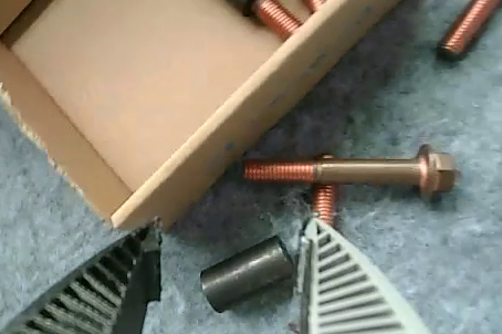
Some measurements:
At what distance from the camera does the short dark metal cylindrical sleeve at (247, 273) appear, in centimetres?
I'd estimate 18.8 cm.
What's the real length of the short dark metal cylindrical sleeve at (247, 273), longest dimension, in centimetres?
close to 3.6 cm
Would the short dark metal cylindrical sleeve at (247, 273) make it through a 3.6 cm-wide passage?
yep
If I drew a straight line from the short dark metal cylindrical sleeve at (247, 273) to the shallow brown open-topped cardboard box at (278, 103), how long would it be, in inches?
It comes to 2.6 in.
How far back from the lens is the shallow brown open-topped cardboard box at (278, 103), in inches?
Estimated at 7.4 in.
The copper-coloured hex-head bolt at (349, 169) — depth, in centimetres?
I'd say 18.7 cm.
